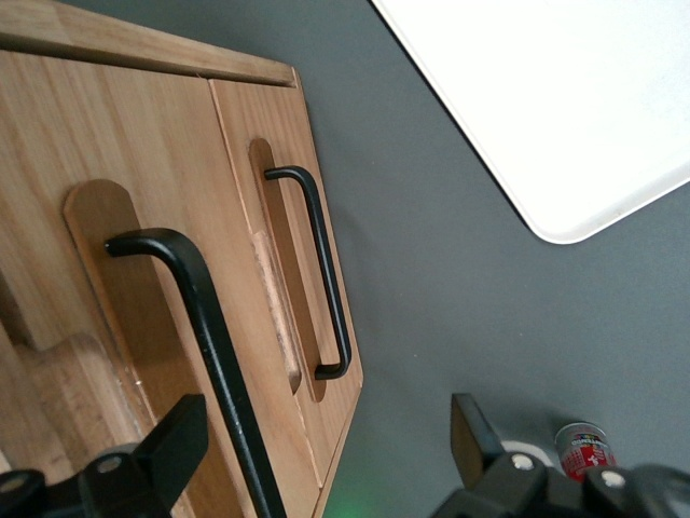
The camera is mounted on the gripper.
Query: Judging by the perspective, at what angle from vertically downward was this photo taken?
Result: 25 deg
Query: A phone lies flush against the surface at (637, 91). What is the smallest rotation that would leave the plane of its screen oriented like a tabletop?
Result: 0 deg
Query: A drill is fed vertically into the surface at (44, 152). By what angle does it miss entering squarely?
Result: 89 deg
